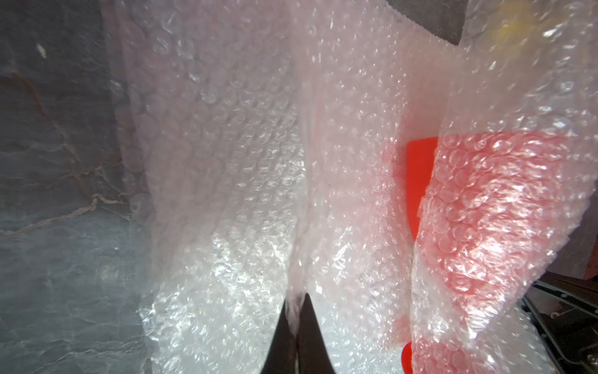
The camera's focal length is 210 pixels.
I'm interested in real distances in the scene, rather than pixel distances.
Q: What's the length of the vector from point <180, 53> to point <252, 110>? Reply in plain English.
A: 4.8 cm
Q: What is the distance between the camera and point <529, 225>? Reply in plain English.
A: That's 11.2 cm.
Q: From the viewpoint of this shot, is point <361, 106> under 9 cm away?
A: no
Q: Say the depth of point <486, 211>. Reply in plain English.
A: 12.0 cm, roughly.
